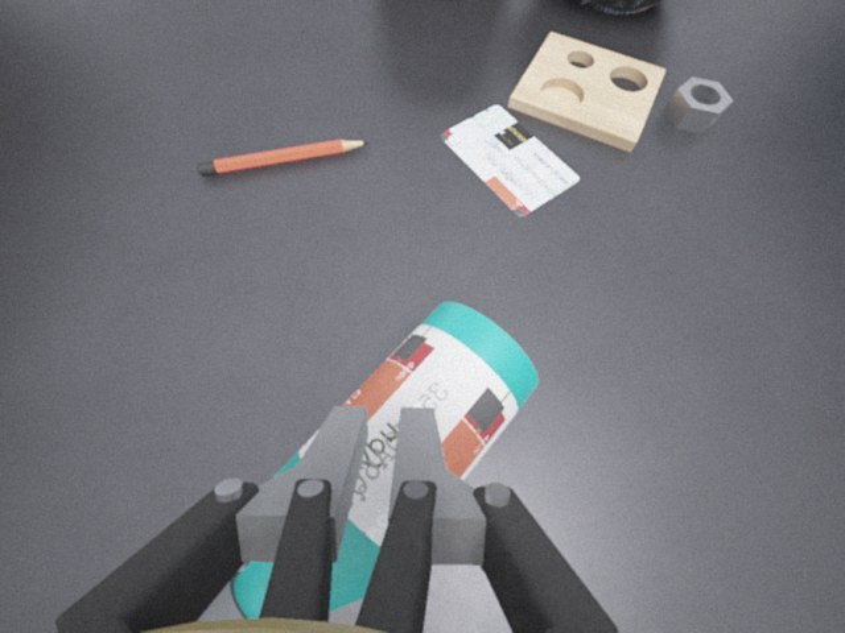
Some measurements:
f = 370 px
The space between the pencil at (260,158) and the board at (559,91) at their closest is 10.7 centimeters.
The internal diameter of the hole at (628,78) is 2.8 centimeters.
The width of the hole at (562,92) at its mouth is 3.2 centimeters.
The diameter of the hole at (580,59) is 2.1 centimeters.
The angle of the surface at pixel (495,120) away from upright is 90 deg.
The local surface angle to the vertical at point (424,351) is 58 deg.
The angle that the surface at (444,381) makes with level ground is 1 deg.
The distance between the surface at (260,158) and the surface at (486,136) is 15.3 centimeters.
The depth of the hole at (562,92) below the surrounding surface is 0.7 centimeters.
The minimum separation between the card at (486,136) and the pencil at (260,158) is 5.0 centimeters.
